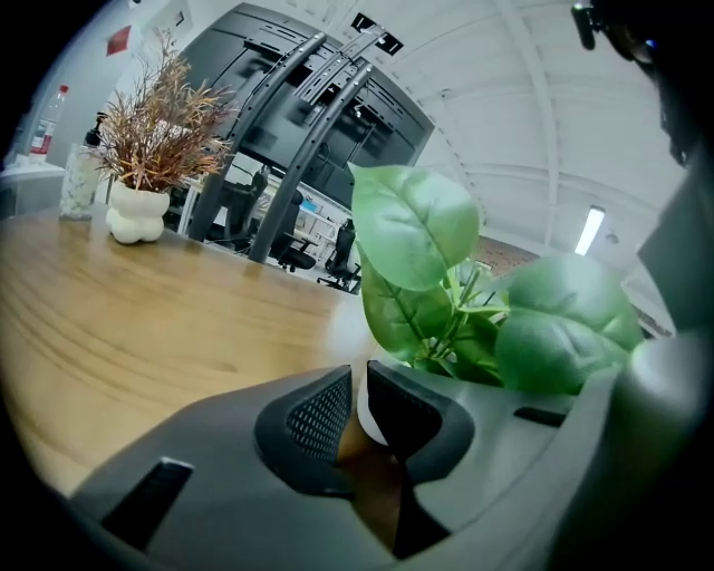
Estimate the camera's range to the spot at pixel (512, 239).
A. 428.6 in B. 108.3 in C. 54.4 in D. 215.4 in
B. 108.3 in
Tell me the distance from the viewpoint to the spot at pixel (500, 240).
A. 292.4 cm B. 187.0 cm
A. 292.4 cm
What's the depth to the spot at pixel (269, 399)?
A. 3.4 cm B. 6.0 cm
B. 6.0 cm
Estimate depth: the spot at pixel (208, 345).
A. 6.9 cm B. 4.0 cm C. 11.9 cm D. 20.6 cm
C. 11.9 cm
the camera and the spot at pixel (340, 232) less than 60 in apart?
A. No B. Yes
A. No
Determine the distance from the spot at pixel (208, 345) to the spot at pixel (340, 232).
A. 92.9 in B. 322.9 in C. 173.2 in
A. 92.9 in
